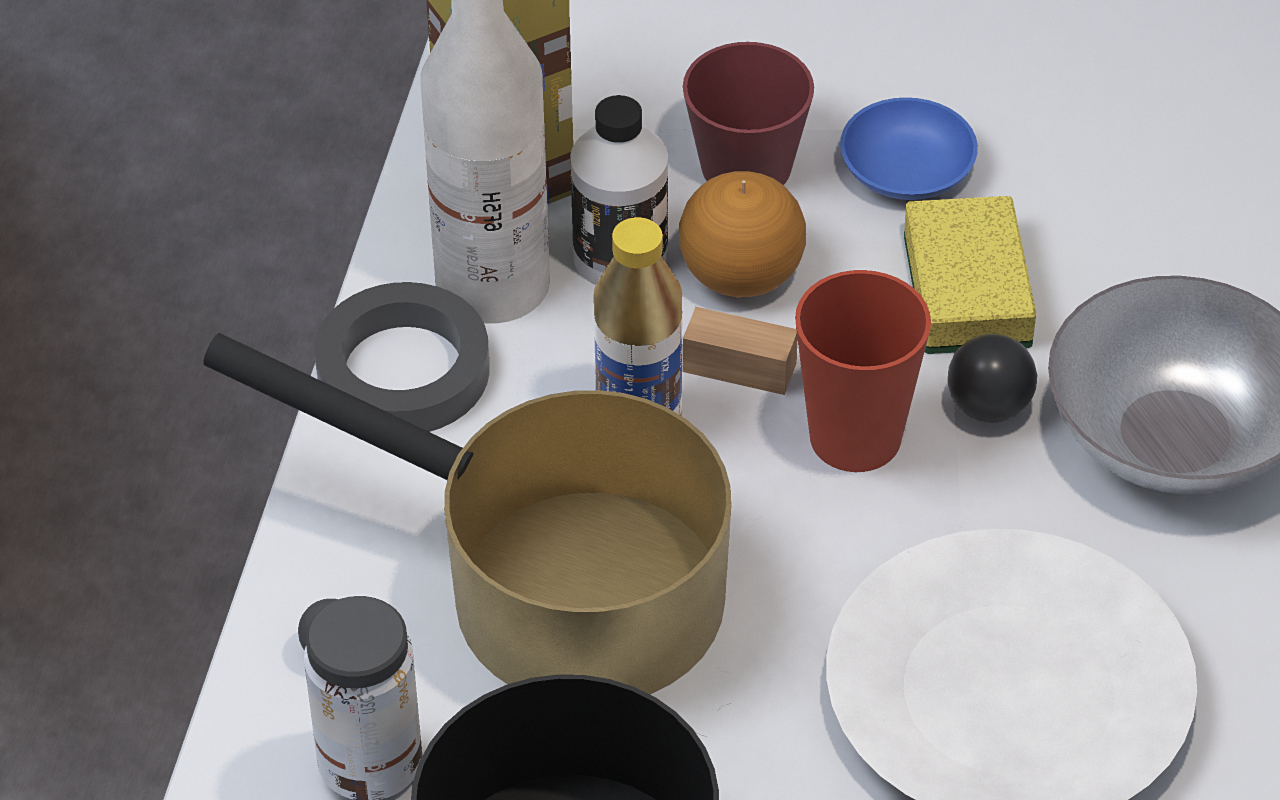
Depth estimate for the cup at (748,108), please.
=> I'd say 2.35 metres.
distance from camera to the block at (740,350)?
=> Estimated at 2.19 metres.
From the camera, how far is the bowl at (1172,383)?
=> Approximately 2.21 metres.
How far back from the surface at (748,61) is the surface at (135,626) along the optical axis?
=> About 0.80 metres further away.
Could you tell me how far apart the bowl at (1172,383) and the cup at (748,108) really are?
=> About 0.36 metres.
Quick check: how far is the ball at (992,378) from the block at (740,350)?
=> Roughly 0.16 metres in a straight line.
